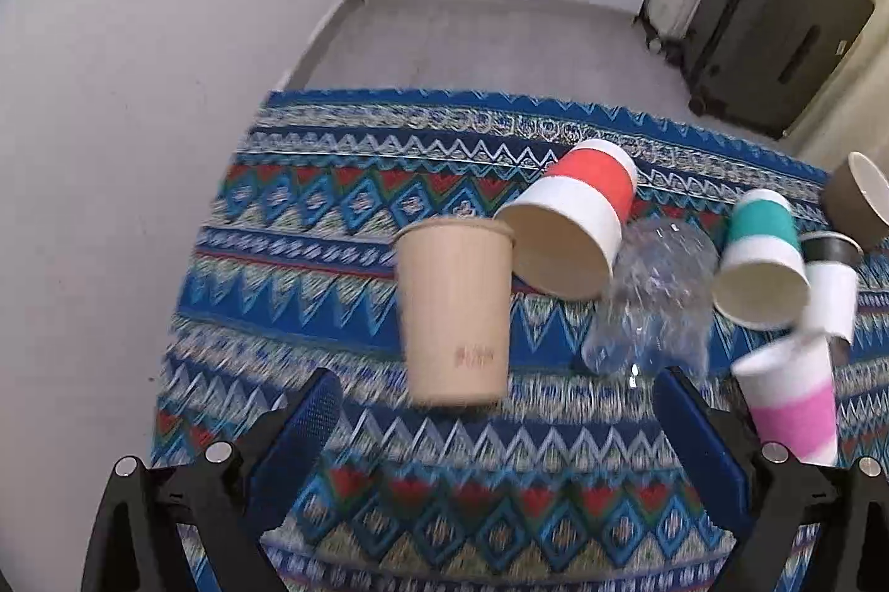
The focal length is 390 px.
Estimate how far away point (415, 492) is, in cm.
18.9
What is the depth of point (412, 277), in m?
0.19
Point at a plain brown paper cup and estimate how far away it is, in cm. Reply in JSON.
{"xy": [454, 264], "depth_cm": 18.7}
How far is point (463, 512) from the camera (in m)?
0.19
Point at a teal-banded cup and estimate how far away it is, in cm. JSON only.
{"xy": [758, 287], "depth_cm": 22.0}
